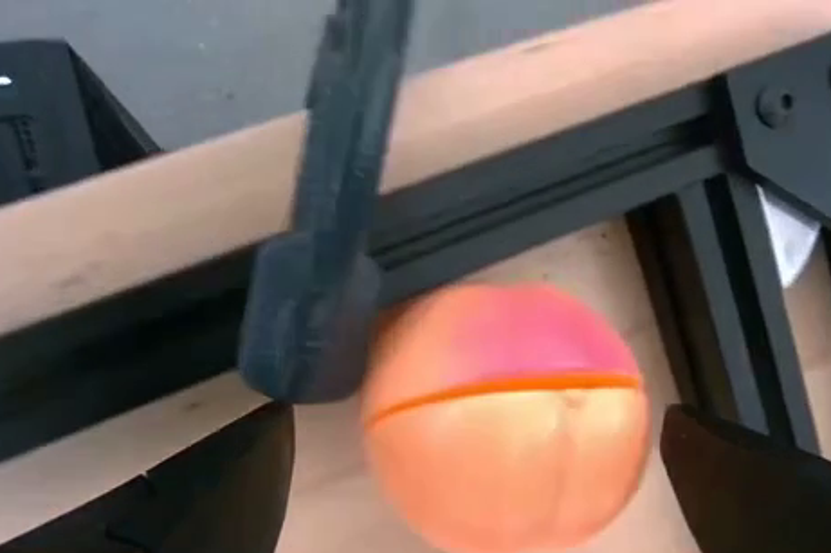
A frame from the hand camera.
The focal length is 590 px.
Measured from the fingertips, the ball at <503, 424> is 1.5 cm away.
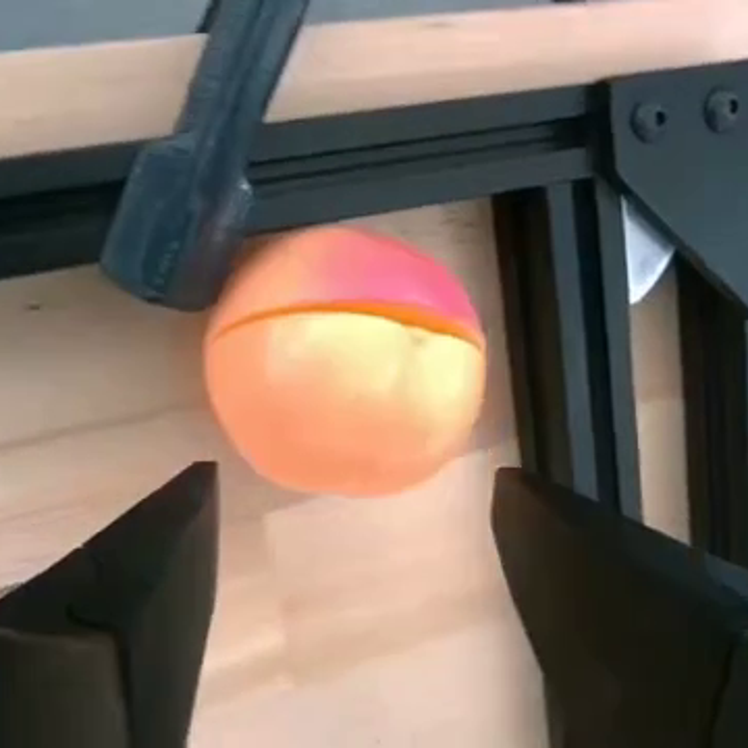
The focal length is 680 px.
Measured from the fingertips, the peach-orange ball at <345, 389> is 1.7 cm away.
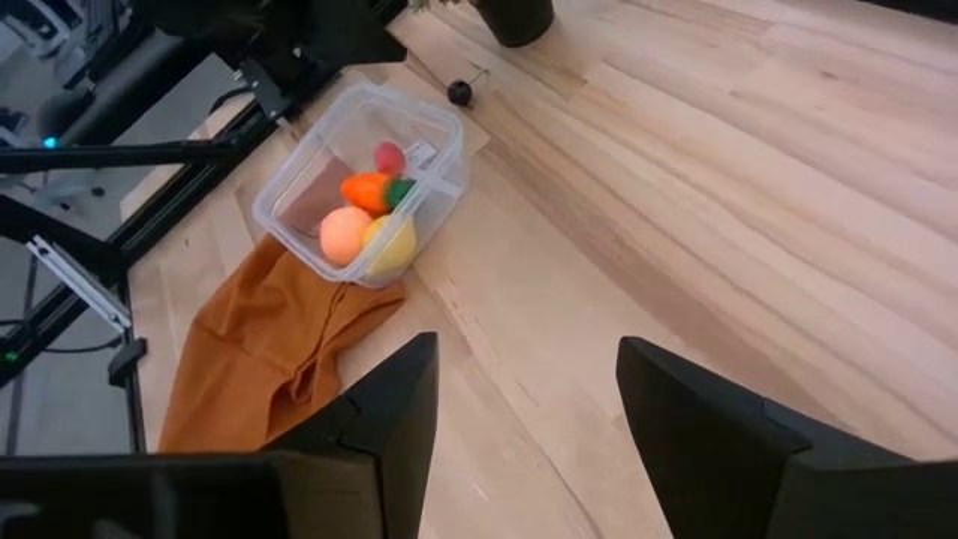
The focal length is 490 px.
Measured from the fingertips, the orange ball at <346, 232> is 34.3 cm away.
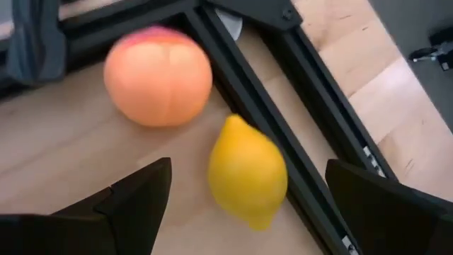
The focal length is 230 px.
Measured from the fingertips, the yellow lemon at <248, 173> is 1.0 cm away.
